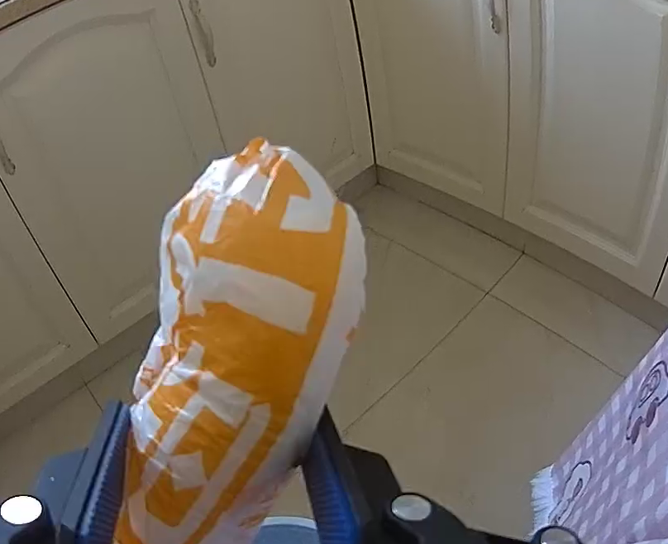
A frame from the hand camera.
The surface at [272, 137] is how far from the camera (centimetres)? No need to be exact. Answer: 109 cm
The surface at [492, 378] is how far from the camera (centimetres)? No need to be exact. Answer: 94 cm
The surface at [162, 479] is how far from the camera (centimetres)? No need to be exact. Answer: 10 cm
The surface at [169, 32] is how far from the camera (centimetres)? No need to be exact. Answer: 80 cm
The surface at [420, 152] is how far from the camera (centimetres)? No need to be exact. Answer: 125 cm
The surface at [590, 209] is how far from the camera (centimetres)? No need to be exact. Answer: 96 cm
